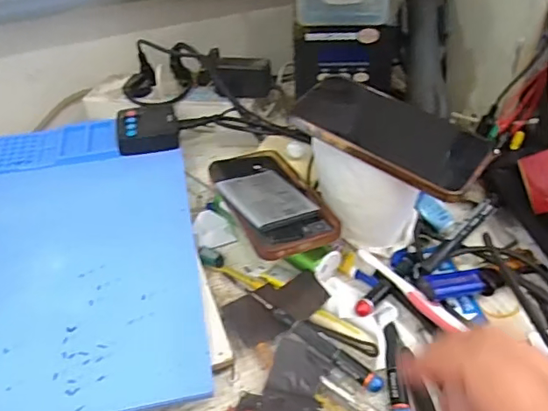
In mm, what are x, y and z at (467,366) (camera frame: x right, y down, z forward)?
(86, 71, 232)

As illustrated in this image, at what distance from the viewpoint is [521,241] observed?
0.506 m

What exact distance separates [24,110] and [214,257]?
0.462 m

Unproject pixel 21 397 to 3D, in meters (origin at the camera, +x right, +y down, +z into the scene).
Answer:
(-0.184, 0.140, 0.382)

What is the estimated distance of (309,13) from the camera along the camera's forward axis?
0.519m

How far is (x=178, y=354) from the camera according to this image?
0.408 metres

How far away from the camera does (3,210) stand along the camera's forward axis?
1.771 feet

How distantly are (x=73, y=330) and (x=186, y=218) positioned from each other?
0.498 feet

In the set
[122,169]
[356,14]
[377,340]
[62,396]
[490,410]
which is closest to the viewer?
[490,410]

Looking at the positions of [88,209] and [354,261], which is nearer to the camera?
[354,261]

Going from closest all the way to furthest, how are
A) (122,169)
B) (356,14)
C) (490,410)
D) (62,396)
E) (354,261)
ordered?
(490,410) → (62,396) → (354,261) → (356,14) → (122,169)

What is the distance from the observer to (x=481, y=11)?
593 mm

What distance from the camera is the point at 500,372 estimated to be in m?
0.225

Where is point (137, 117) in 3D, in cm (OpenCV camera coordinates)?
(-16.2, -10.4, 62.3)

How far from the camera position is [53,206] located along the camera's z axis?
541mm

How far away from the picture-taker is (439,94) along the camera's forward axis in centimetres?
52.6

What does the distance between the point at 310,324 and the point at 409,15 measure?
0.339m

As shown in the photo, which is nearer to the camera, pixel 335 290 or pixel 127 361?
pixel 127 361

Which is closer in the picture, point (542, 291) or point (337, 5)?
point (542, 291)

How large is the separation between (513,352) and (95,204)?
42.6 centimetres

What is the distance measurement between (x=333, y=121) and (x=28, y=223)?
351 millimetres

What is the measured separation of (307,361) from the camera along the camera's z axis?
412 millimetres

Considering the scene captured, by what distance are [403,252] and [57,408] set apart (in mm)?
322
